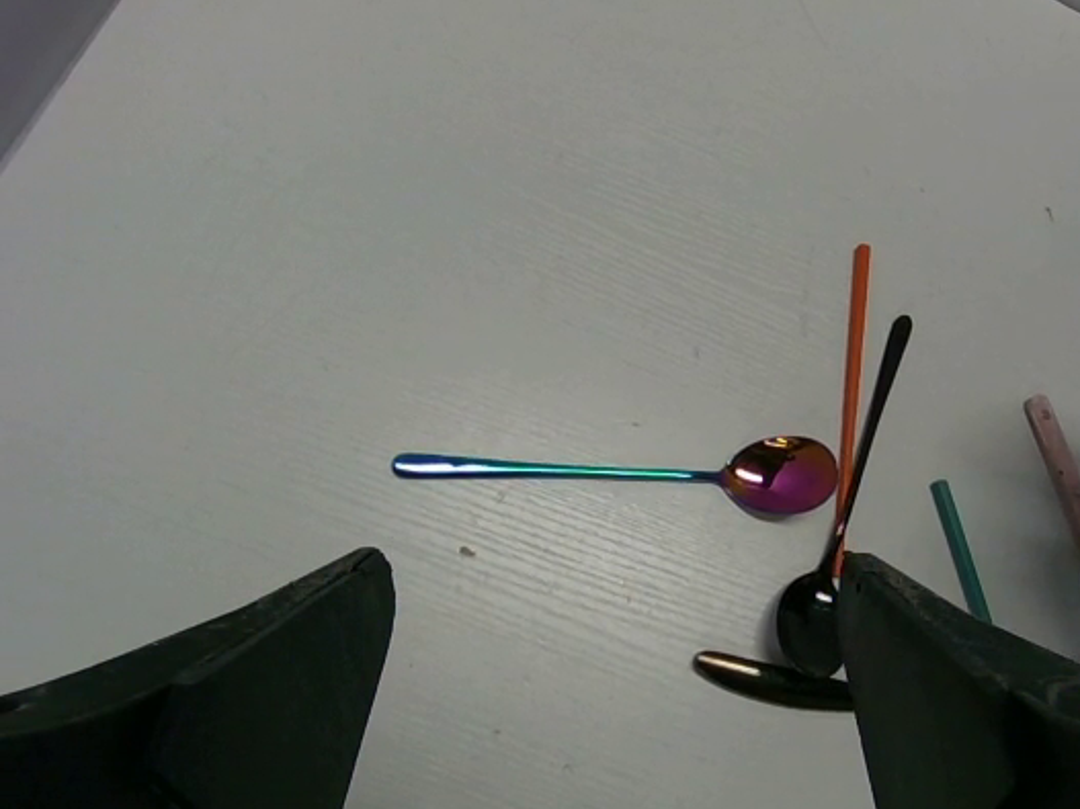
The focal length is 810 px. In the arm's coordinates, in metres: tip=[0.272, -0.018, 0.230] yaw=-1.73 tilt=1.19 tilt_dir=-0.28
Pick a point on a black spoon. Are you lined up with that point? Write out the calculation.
Black spoon: at (808, 605)
Going straight down, the gripper lands at: (490, 653)
Error right in the picture: about 0.146 m
Error up in the picture: about 0.024 m
Picture right, in the arm's axes = (cos(yaw), sin(yaw)) = (cos(-1.73), sin(-1.73)) = (-0.159, -0.987)
Picture up, in the arm's axes = (-sin(yaw), cos(yaw)) = (0.987, -0.159)
Move = error right * picture right + error up * picture up = 0.146 * (-0.159, -0.987) + 0.024 * (0.987, -0.159) = (0.000, -0.148) m
Goal = tip + move = (0.272, -0.018) + (0.000, -0.148) = (0.272, -0.166) m
Length of the move = sqrt(0.000^2 + (-0.148)^2) = 0.148 m
Lined up (within 0.02 m)? 0.148 >= 0.02, so no
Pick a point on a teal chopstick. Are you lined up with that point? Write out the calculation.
Teal chopstick: at (939, 490)
Going straight down, the gripper lands at: (490, 653)
Error right in the picture: about 0.229 m
Error up in the picture: about 0.088 m
Picture right, in the arm's axes = (cos(yaw), sin(yaw)) = (cos(-1.73), sin(-1.73)) = (-0.159, -0.987)
Picture up, in the arm's axes = (-sin(yaw), cos(yaw)) = (0.987, -0.159)
Move = error right * picture right + error up * picture up = 0.229 * (-0.159, -0.987) + 0.088 * (0.987, -0.159) = (0.050, -0.240) m
Goal = tip + move = (0.272, -0.018) + (0.050, -0.240) = (0.322, -0.258) m
Length of the move = sqrt(0.050^2 + (-0.240)^2) = 0.245 m
Lined up (within 0.02 m)? 0.245 >= 0.02, so no
